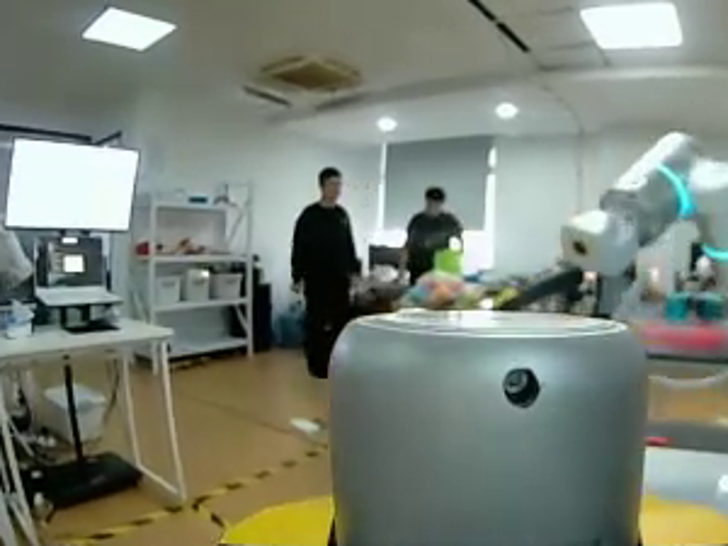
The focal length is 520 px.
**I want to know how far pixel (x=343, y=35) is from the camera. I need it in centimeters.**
348.5 centimeters

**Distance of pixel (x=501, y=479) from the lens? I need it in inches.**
2.6 inches

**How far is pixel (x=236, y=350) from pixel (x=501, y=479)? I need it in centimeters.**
537.7 centimeters

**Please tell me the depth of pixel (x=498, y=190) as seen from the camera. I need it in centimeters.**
515.3 centimeters

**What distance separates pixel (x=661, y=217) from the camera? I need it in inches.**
22.9 inches

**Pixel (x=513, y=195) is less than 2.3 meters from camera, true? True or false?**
false

